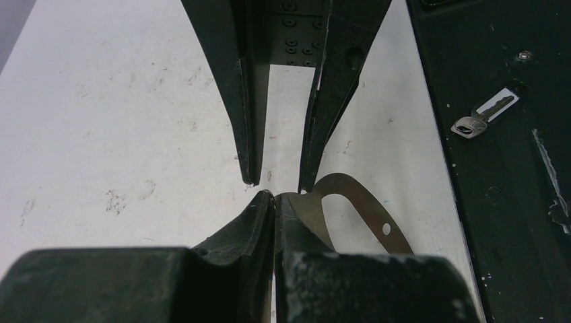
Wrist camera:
please estimate depth for point (89, 60)
(in cm)
Somewhere near 47.0 centimeters.

Point (58, 66) and point (460, 79): distance? (in cm)
Approximately 60.2 centimeters.

distance point (461, 52) and point (435, 18)
(in cm)
It comes to 5.2 centimeters.

I'd like the distance from the camera to point (68, 92). (in cm)
Close to 45.2 centimeters.

Point (461, 52) is it farther from camera than point (58, 66)? Write 1 for yes and 0 for no.
0

Point (209, 204) is how far from the camera? (in cm)
The depth is 29.5 centimeters.

At what distance from the camera does point (460, 79) appear? (in cm)
I'd estimate 26.5 centimeters.

How far would I have to move to get from point (89, 60) to point (68, 92) in a straight line? (in cm)
About 6.4 centimeters, straight-line.

